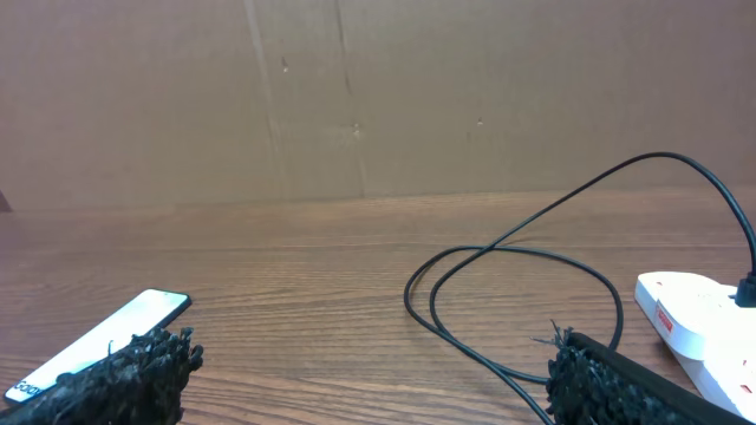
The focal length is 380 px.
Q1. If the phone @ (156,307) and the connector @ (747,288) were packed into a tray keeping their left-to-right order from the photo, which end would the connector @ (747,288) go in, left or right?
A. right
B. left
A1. A

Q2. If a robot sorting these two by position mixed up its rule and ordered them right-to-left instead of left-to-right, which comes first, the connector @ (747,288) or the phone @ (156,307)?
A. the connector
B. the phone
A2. A

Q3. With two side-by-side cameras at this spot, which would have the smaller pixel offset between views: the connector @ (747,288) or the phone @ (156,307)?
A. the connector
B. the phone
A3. B

